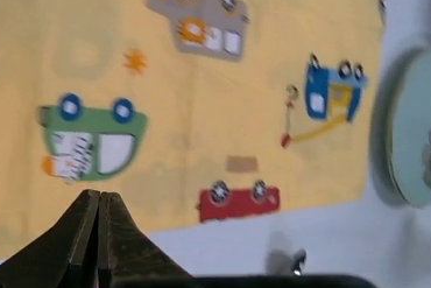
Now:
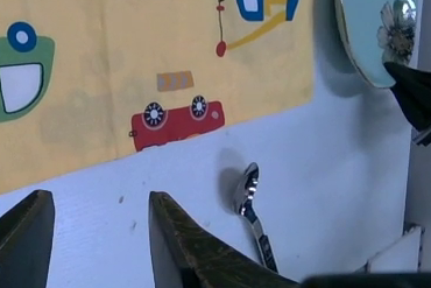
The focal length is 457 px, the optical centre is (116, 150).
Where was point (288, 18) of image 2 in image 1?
[348, 120]
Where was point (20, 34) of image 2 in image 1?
[122, 108]
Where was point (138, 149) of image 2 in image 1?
[201, 222]
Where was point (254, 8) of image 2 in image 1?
[319, 108]
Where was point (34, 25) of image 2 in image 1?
[134, 102]
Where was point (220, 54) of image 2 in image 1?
[284, 145]
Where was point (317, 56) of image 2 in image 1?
[371, 157]
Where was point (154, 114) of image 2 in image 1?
[219, 192]
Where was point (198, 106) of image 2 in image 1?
[258, 190]
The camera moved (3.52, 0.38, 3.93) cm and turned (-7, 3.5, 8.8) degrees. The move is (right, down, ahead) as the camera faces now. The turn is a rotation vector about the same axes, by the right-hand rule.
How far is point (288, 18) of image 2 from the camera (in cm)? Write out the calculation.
Same point in image 1: (348, 120)
Lens distortion: small
With the camera's turn undone = (348, 120) rotated by (7, -3.5, -8.8) degrees = (307, 32)
Parallax in x = 307 - 288 = 19 px
Pixels from centre = 307 - 116 = 191 px
Depth = (focal length * move right - pixels from centre * move ahead) / parallax = (457 * 3.52 - 191 * 3.93) / 19 = (1608.64 - 750.63) / 19 = 858.01 / 19 = 45.2 cm
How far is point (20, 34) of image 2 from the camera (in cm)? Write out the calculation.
Same point in image 1: (122, 108)
Lens distortion: small
With the camera's turn undone = (122, 108) rotated by (7, -3.5, -8.8) degrees = (83, 53)
Parallax in x = 83 - 20 = 63 px
Pixels from centre = 83 - 116 = -33 px
Depth = (focal length * move right - pixels from centre * move ahead) / parallax = (457 * 3.52 - (-33) * 3.93) / 63 = (1608.64 - (-129.69)) / 63 = 1738.33 / 63 = 27.6 cm
